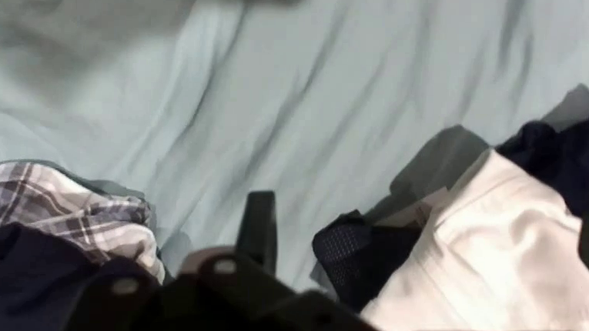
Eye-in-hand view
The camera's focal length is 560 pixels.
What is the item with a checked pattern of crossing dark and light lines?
A plaid cloth or garment
What's the z-distance of the plaid cloth located at [24, 199] from the camera (millimetres)?
Roughly 433 millimetres
Could you work out the distance between the spot at pixel [503, 185] and the spot located at [496, 249] (millimetres)?
Roughly 48 millimetres
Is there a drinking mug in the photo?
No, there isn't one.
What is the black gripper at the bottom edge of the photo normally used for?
It is used for grasping and picking up objects.
